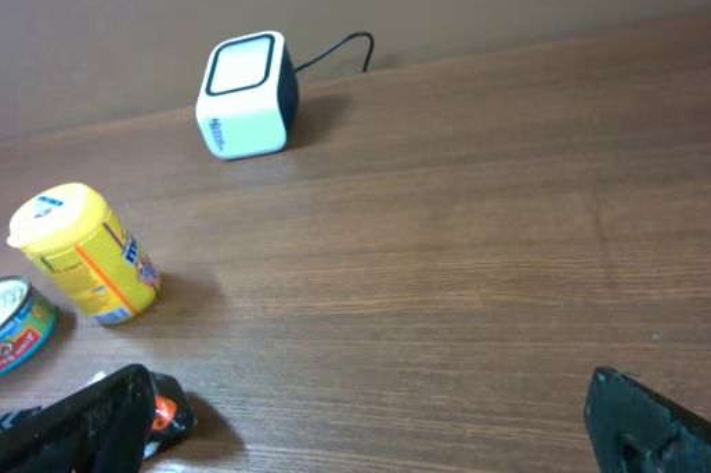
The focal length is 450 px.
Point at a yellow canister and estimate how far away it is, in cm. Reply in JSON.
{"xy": [68, 233], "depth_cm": 27.3}
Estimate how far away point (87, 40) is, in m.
0.61
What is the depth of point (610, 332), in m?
0.23
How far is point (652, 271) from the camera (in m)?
0.25
